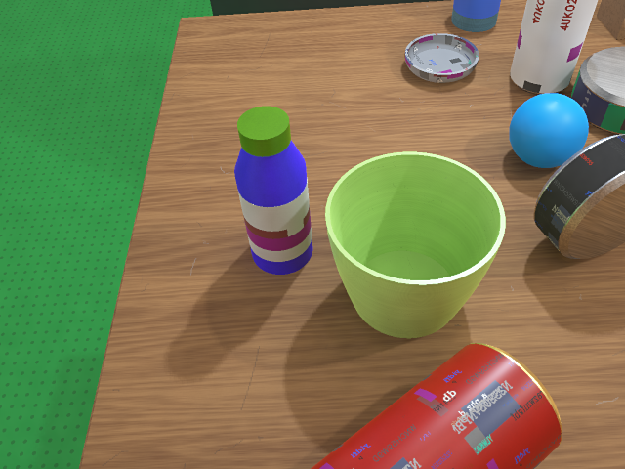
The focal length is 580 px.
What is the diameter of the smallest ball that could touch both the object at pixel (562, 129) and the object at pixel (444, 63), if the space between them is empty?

82 mm

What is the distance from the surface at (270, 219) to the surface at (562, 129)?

225 mm

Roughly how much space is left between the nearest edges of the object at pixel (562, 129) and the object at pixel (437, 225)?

100 mm

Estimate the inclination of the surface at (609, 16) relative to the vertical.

0 deg

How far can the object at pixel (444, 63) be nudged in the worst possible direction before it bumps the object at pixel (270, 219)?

203 mm

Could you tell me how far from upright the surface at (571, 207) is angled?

25 deg

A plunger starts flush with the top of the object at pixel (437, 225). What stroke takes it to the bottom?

78 mm

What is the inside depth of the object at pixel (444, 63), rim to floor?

12 mm

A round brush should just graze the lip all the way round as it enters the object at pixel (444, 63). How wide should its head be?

63 mm

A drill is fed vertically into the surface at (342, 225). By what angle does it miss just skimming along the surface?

9 deg

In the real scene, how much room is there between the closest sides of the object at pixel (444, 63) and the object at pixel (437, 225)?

185 mm

